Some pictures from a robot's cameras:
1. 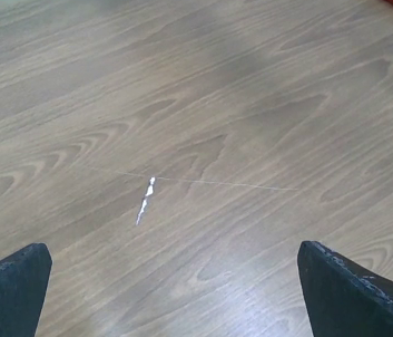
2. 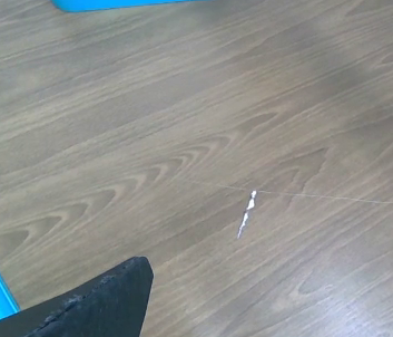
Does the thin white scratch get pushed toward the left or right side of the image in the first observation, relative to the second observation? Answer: Left.
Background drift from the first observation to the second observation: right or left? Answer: Right.
